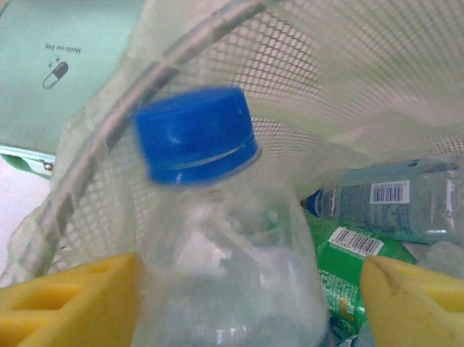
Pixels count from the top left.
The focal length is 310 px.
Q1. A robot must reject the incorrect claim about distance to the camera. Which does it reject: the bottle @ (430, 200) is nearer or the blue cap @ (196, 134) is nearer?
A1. the bottle is nearer

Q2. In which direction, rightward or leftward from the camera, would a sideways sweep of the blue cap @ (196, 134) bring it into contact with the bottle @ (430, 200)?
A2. rightward

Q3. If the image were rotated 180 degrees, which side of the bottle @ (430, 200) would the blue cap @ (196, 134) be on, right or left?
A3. right

